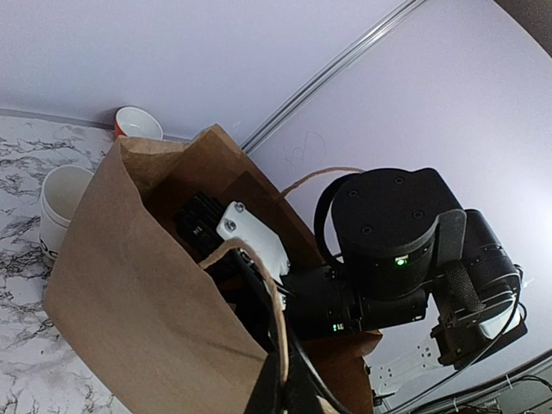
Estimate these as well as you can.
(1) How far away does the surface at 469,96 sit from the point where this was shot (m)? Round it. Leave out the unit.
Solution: 0.61
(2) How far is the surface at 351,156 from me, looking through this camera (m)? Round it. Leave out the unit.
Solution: 0.79
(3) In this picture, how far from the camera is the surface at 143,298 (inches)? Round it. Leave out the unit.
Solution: 7
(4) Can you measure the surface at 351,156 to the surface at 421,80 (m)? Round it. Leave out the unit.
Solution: 0.30
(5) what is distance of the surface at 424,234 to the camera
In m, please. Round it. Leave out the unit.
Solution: 0.13
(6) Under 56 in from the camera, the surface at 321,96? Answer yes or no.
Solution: yes
